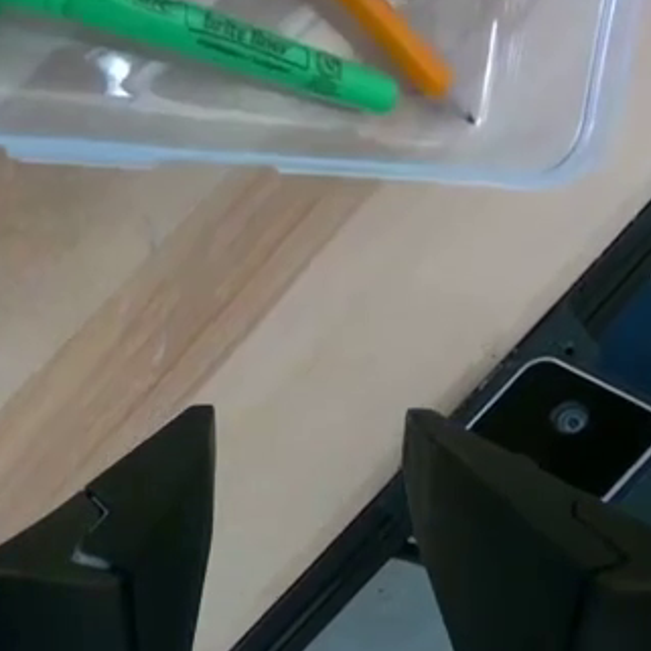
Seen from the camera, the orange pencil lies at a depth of 156 mm.
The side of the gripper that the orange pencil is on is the right.
